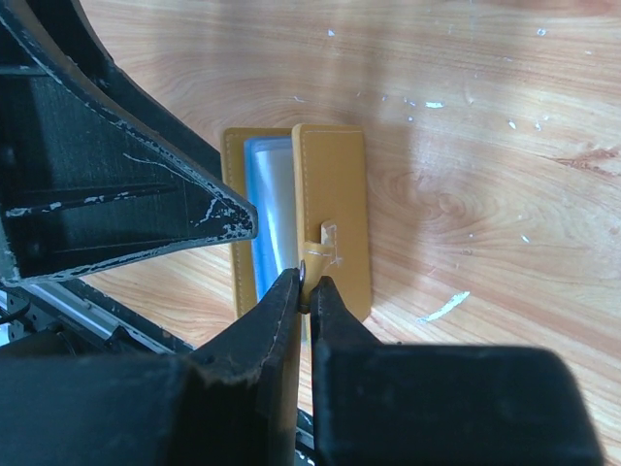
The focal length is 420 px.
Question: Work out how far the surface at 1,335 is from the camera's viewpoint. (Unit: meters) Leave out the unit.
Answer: 0.443

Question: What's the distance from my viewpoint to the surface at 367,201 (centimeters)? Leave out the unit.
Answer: 23.1

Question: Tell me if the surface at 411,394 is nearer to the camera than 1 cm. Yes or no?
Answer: no

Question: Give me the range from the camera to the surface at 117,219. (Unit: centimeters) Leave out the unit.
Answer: 14.4

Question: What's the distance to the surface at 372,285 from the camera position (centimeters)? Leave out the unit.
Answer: 24.0

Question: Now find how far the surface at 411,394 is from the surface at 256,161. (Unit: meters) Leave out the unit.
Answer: 0.181

